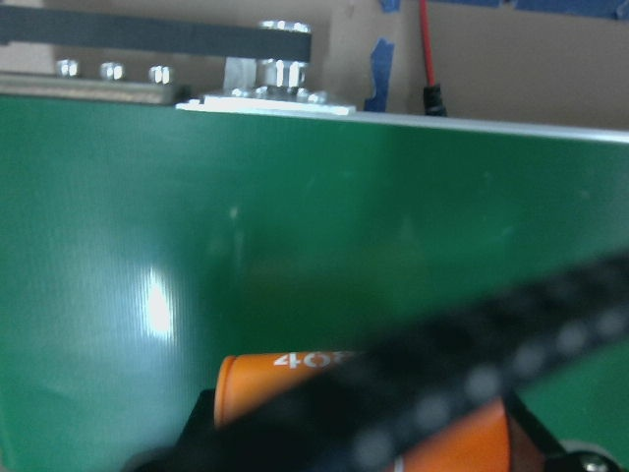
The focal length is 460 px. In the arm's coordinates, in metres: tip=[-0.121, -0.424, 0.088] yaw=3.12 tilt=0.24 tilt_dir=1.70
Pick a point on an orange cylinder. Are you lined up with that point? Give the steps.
Orange cylinder: pixel (475, 444)
Going straight down, the gripper lands at: (347, 368)
Error right in the image ≈ 0.028 m
Error up in the image ≈ 0.016 m (as if seen from straight overhead; perspective puts the point's pixel below the landing spot)
Image right, in the arm's axes = (cos(yaw), sin(yaw)) = (cos(3.12), sin(3.12)) = (-1.000, 0.022)
Image up, in the arm's axes = (-sin(yaw), cos(yaw)) = (-0.022, -1.000)
Move = error right × image right + error up × image up = 0.028 × (-1.000, 0.022) + 0.016 × (-0.022, -1.000) = (-0.028, -0.015) m
Goal = tip + move = (-0.121, -0.424) + (-0.028, -0.015) = (-0.149, -0.439) m
Length of the move = √((-0.028)² + (-0.015)²) = 0.032 m
Lined up (within 0.02 m)? 0.032 ≥ 0.02, so no
